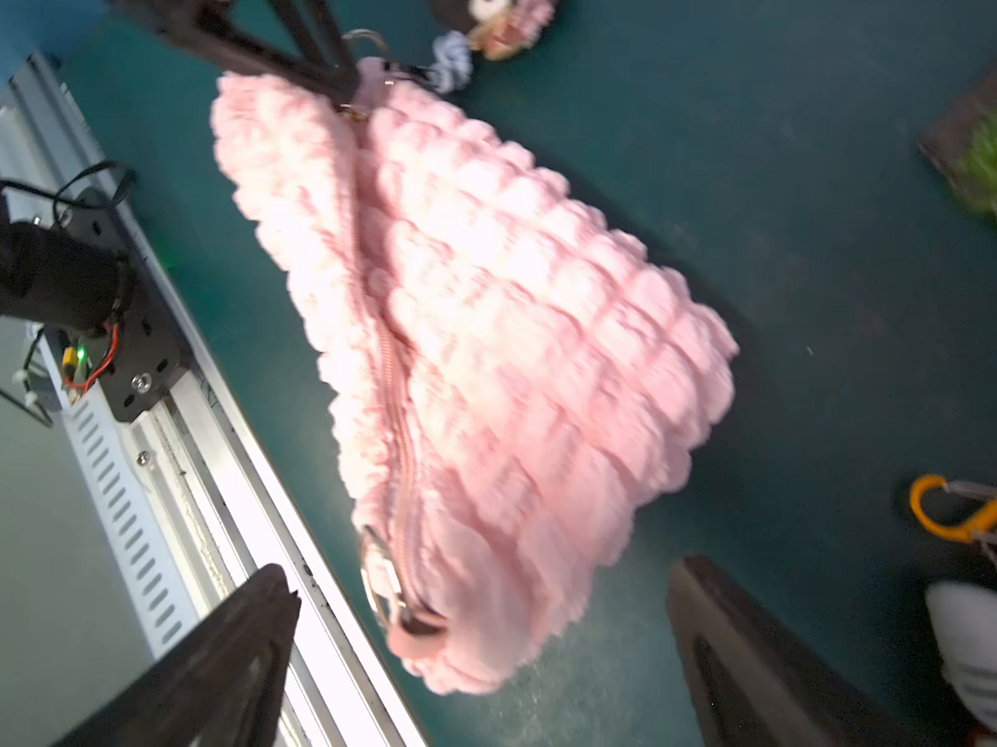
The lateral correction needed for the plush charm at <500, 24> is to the right.
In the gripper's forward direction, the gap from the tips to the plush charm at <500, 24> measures 0.253 m.
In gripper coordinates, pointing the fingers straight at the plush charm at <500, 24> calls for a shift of 0.017 m to the right and 0.143 m up.
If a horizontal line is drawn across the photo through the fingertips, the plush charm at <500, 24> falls above it.
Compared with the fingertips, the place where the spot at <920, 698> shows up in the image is lower.
